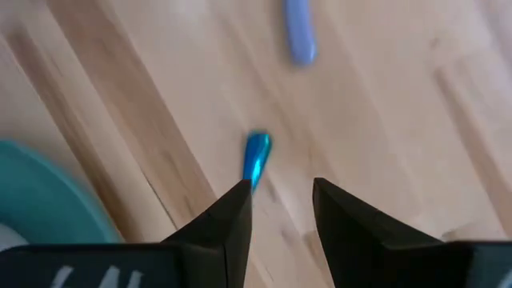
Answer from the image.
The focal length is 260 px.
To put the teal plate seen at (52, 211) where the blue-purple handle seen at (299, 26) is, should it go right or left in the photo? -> right
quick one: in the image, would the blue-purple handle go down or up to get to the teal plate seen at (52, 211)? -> down
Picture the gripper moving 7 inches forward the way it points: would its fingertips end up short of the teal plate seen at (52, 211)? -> no
